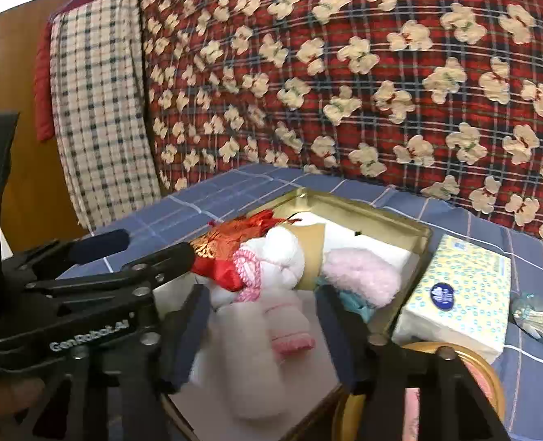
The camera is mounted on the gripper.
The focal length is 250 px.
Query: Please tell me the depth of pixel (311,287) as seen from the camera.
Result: Somewhere near 23.3 centimeters.
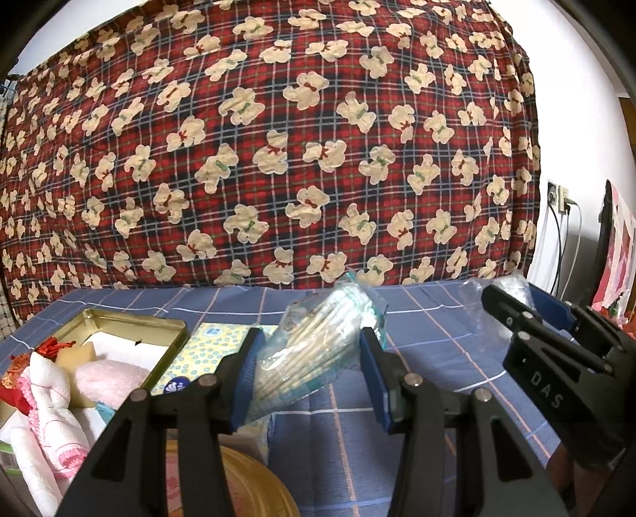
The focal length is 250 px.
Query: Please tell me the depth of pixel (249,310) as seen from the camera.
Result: Somewhere near 37.3 centimeters.
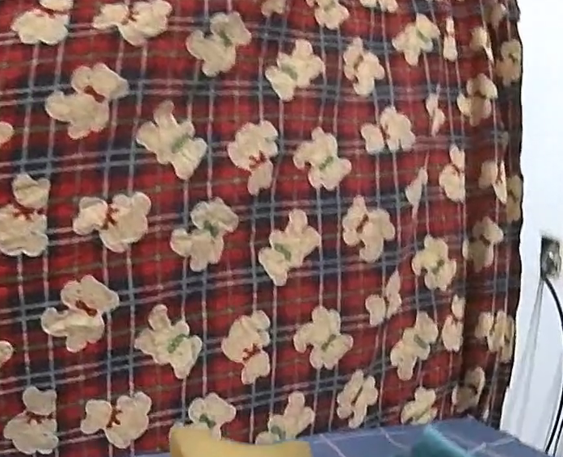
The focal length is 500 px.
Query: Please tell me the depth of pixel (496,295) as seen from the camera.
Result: Somewhere near 66.7 centimeters.
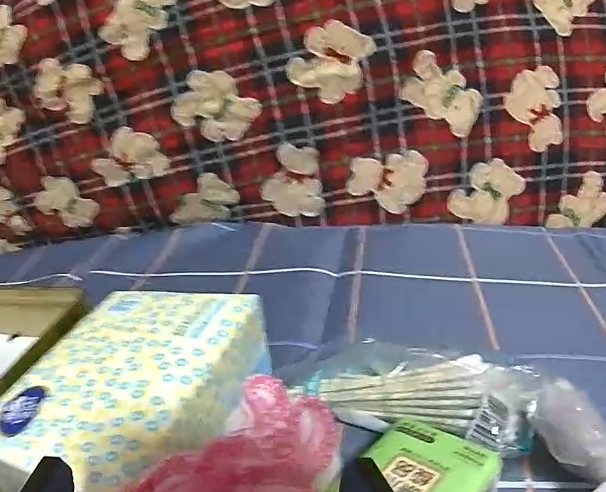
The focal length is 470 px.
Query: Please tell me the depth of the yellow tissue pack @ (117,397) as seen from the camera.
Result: Somewhere near 15.9 centimeters.
